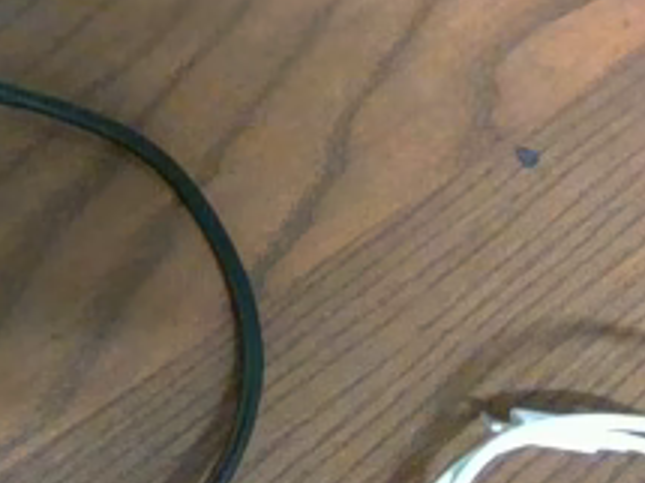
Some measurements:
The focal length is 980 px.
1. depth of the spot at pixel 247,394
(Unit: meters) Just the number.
0.216
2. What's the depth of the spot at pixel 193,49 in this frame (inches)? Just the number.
9.4
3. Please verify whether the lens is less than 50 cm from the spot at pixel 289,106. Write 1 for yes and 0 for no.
1
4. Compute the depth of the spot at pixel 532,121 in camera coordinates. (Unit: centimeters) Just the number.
25.3
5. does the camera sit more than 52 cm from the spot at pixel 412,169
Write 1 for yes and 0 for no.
0
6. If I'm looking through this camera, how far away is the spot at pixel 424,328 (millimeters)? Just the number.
232
